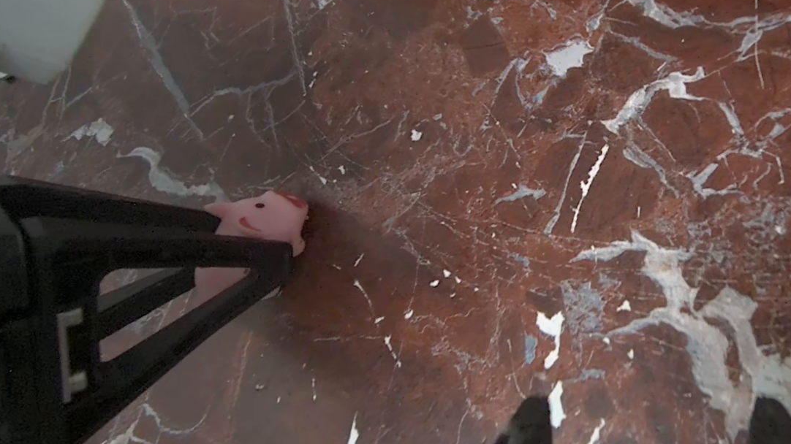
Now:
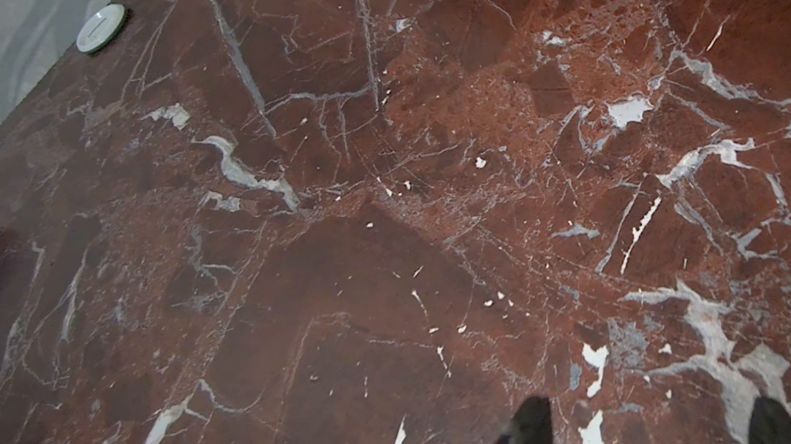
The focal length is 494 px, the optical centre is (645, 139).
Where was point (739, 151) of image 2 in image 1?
[688, 83]
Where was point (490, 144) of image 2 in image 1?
[424, 114]
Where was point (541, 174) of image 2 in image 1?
[480, 137]
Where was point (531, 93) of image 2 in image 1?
[464, 52]
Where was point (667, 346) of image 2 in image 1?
[625, 303]
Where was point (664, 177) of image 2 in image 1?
[611, 123]
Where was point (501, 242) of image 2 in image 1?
[444, 217]
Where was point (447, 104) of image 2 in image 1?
[377, 78]
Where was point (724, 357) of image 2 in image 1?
[687, 306]
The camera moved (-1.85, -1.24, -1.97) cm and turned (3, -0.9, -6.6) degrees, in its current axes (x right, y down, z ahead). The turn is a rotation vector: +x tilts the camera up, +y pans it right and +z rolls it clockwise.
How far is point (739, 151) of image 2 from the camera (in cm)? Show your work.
Match in image 1: (688, 83)
Lens distortion: small
Corrected for the turn = (688, 83) rotated by (-3, 0.9, 6.6) degrees = (700, 115)
Shift in x = 700 - 739 = -39 px
Pixels from centre = 700 - 645 = 55 px
Depth = (focal length * move right - pixels from centre * move ahead) / shift = (494 * (-1.85) - 55 * (-1.97)) / (-39) = (-913.9 - (-108.35)) / (-39) = -805.55 / (-39) = 20.7 cm
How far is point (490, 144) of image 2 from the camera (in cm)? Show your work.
Match in image 1: (424, 114)
Lens distortion: small
Corrected for the turn = (424, 114) rotated by (-3, 0.9, 6.6) degrees = (437, 115)
Shift in x = 437 - 490 = -53 px
Pixels from centre = 437 - 645 = -208 px
Depth = (focal length * move right - pixels from centre * move ahead) / shift = (494 * (-1.85) - (-208) * (-1.97)) / (-53) = (-913.9 - 409.76) / (-53) = -1323.66 / (-53) = 25.0 cm
